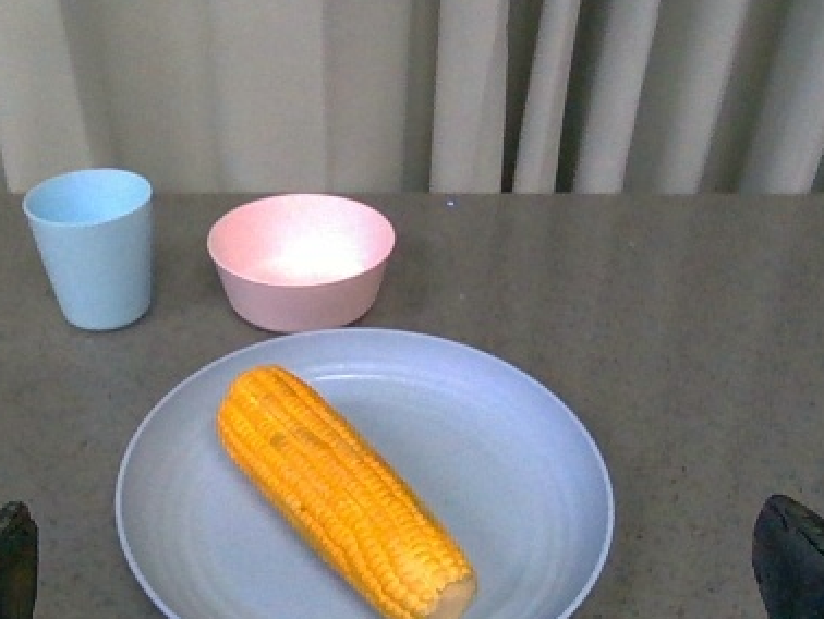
Query: Sideways adjustment for the cup at (94, 273)? No need to be exact. Answer in a sentence.
Result: Centering the tool tip on the cup at (94, 273) calls for a sideways translation of 14 centimetres left.
Query: After going 10 centimetres forward, am I still short of the corn? True or false?
Result: true
Query: If the end effector travels 30 centimetres straight along where it's pointed, does it stop short of the cup at (94, 273)? True or false?
Result: true
Query: Is the target, the corn, left or right of where the fingers are? Answer in a sentence.
Result: To bring the tool in line with the corn, nudge it left.
